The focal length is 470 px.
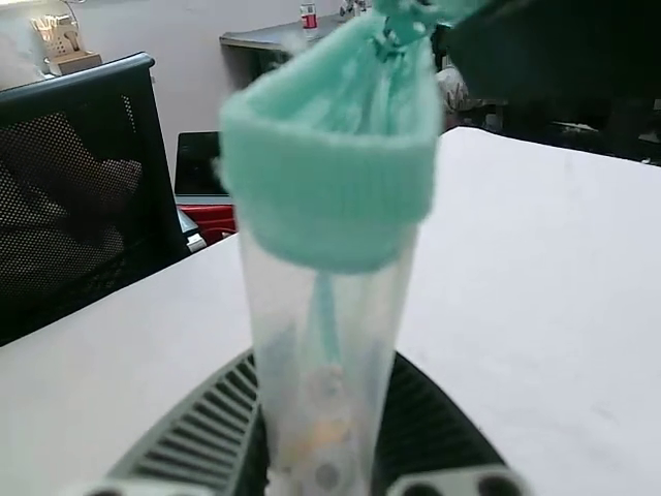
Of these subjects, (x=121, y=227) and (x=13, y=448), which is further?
(x=121, y=227)

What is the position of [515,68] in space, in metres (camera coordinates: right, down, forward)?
(0.036, -0.035, 0.091)

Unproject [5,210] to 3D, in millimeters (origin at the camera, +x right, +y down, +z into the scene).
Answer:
(-381, -46, 547)

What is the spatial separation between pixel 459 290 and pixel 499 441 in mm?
147

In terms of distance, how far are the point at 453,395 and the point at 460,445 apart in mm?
237

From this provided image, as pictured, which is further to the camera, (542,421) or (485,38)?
(542,421)

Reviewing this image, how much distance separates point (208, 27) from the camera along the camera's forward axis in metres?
2.185

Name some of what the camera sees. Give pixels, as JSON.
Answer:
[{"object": "clear pouch", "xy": [325, 342]}, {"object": "black mesh chair", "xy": [72, 197]}]

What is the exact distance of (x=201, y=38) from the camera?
2.183 m

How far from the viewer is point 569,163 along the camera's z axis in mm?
584

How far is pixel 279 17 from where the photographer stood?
8.039ft

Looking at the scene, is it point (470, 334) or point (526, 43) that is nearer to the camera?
point (526, 43)

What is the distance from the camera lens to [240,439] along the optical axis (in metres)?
0.088

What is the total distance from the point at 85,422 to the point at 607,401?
13.70 inches

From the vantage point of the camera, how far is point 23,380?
372 millimetres

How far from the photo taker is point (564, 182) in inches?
21.42

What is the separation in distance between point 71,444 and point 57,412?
3.8cm

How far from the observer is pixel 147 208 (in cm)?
65.8
